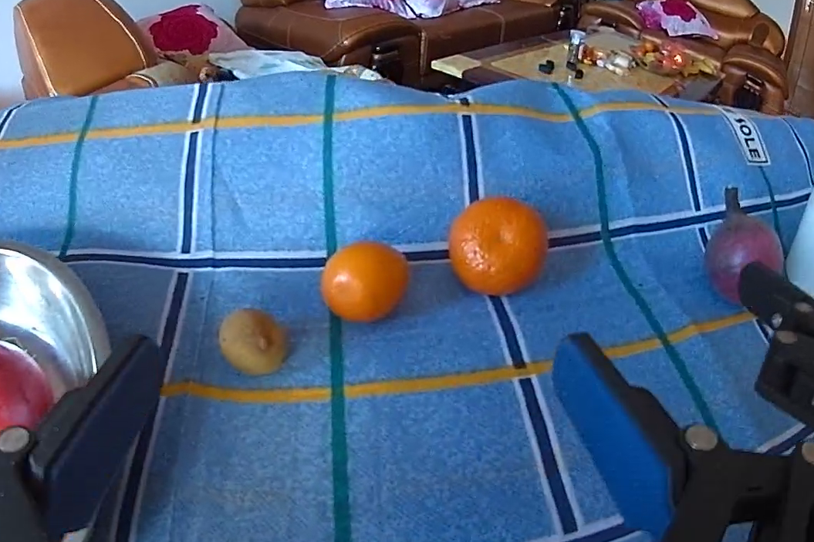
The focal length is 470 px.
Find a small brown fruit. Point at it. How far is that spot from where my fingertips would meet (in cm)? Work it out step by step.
Where the fingertips would meet: at (355, 327), depth ≈ 13.1 cm
Small brown fruit: at (252, 341), depth ≈ 17.8 cm
Forward = object depth - fingertip depth = 17.8 - 13.1 = 4.7 cm
Right of the fingertips ≈ -4.1 cm
Down from the fingertips ≈ 2.0 cm
Total distance = sqrt(forward^2 + right^2 + down^2) = sqrt(4.7^2 + (-4.1)^2 + 2.0^2) = 6.5 cm
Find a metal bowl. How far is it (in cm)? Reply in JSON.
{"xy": [8, 285], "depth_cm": 19.2}
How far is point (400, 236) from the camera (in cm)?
24.5
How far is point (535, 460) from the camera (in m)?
0.148
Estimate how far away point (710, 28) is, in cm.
232.4
